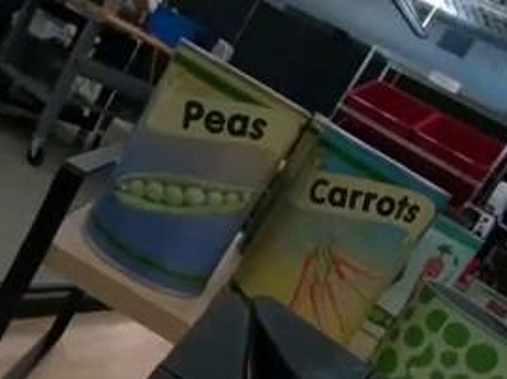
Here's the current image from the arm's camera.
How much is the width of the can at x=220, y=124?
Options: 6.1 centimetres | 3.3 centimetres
6.1 centimetres
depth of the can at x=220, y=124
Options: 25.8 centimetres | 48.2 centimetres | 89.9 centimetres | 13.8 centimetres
25.8 centimetres
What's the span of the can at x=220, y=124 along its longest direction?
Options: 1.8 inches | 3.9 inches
3.9 inches
